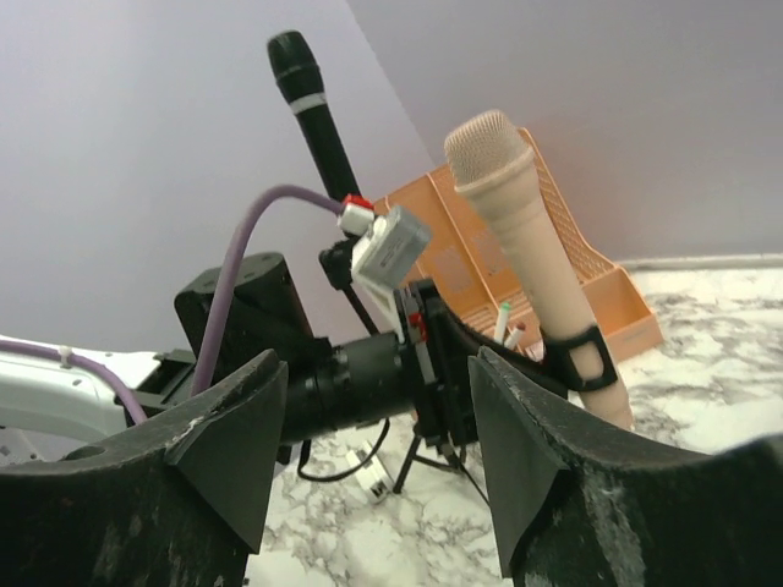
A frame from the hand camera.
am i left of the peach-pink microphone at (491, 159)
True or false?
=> True.
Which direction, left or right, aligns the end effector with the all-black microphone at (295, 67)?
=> Left.
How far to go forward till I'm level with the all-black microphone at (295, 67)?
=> Approximately 36.8 centimetres.
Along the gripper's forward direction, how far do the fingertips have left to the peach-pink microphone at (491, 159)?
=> Approximately 14.4 centimetres.
